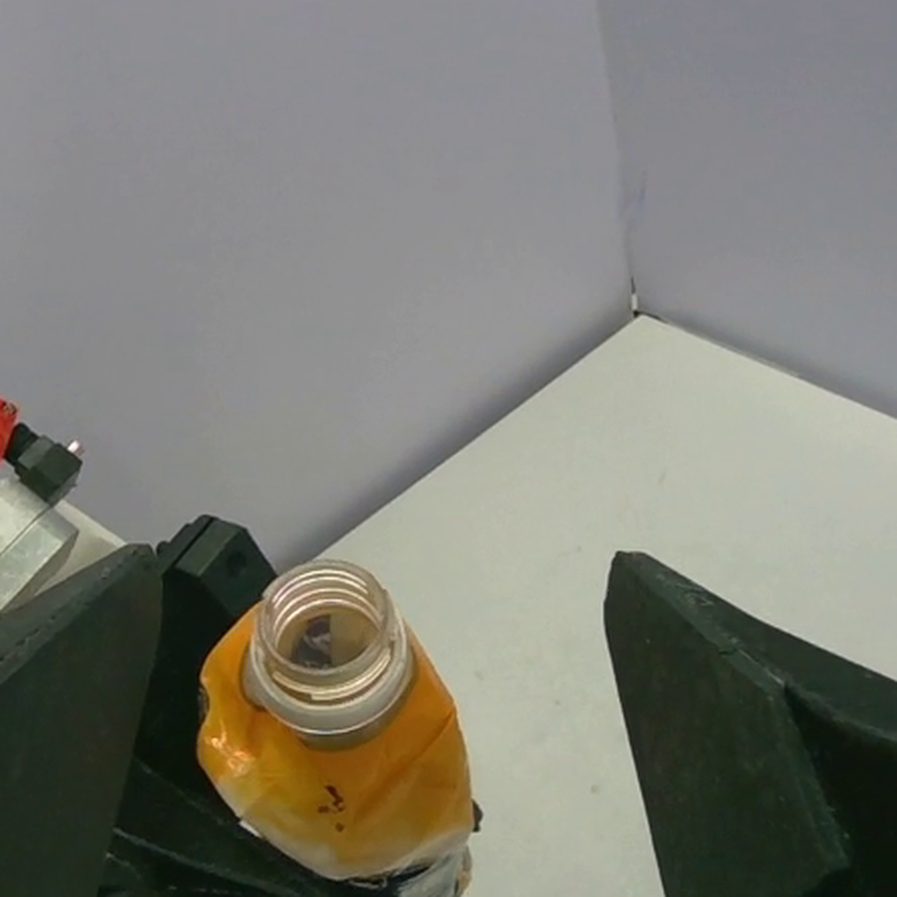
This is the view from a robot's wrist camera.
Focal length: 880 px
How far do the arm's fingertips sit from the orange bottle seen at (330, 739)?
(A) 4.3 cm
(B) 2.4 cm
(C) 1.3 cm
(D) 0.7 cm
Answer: (A) 4.3 cm
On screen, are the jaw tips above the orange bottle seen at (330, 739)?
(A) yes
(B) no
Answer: (A) yes
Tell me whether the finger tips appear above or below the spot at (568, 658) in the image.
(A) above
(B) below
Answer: (A) above
